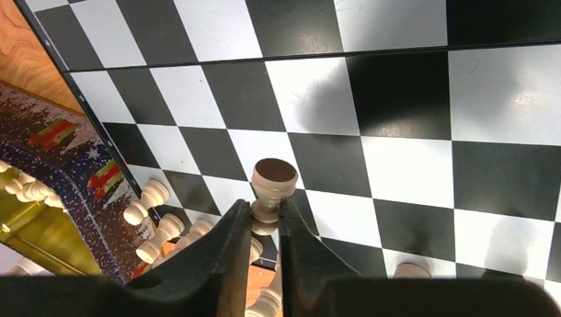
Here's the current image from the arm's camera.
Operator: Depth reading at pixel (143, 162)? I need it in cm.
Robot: Pixel (143, 162) sits about 23.6cm away.
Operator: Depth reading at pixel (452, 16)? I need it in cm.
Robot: Pixel (452, 16) sits about 10.6cm away.
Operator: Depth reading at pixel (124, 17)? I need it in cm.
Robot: Pixel (124, 17) sits about 16.5cm away.
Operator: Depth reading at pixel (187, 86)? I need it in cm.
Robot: Pixel (187, 86) sits about 17.4cm away.
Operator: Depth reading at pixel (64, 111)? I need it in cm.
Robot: Pixel (64, 111) sits about 26.9cm away.
